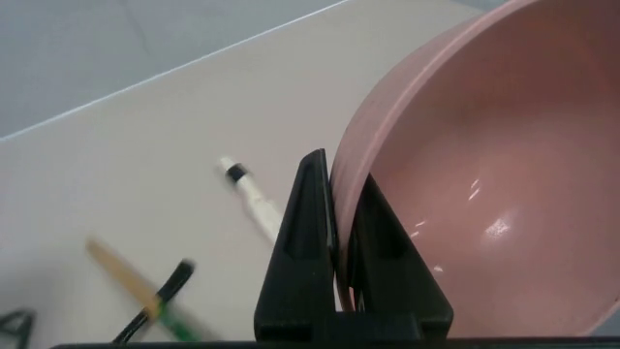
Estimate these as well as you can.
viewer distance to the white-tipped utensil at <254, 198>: 35.1 centimeters
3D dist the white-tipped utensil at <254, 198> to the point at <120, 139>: 23.7 centimeters
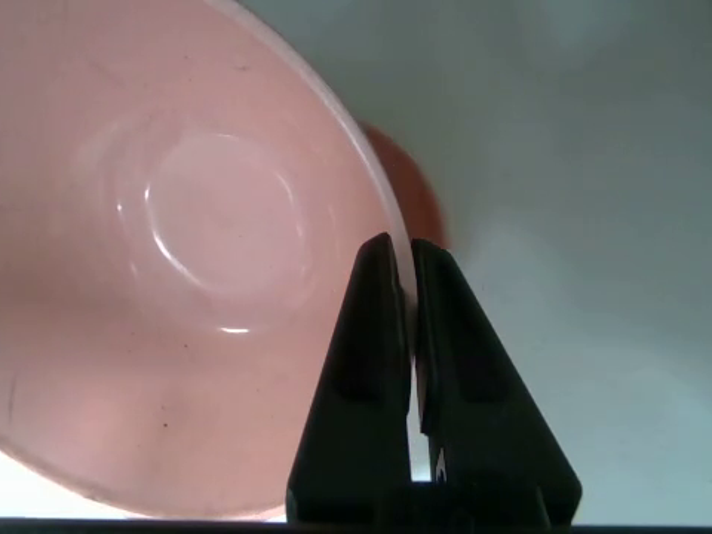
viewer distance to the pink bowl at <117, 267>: 18.2 centimeters
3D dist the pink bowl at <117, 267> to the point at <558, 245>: 17.7 centimeters
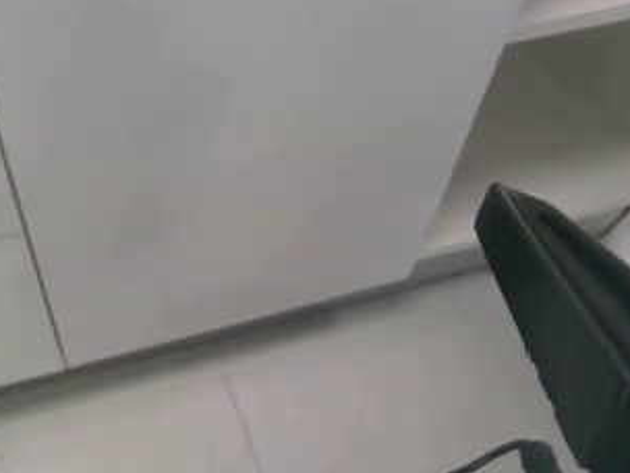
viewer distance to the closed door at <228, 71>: 44.2 centimeters
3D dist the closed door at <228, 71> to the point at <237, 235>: 17.6 centimeters
